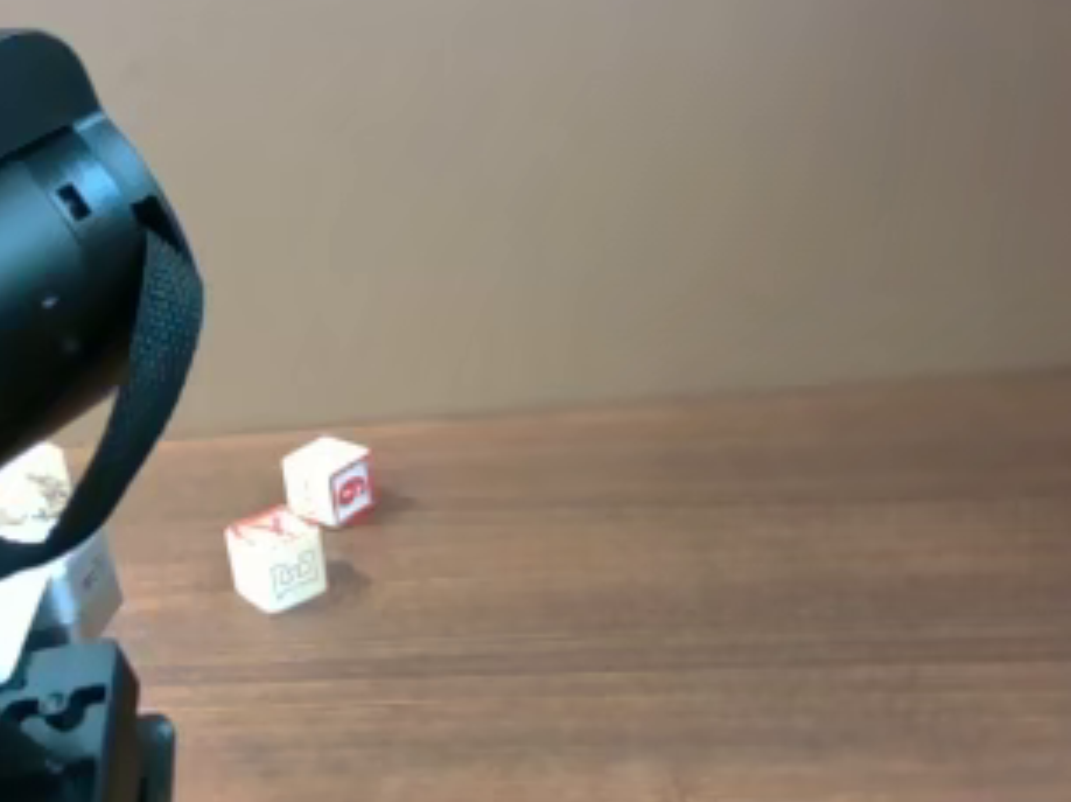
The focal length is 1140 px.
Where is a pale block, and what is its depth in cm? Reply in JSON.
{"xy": [278, 555], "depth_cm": 46.5}
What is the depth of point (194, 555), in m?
0.520
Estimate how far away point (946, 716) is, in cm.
36.9
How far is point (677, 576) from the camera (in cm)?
46.1
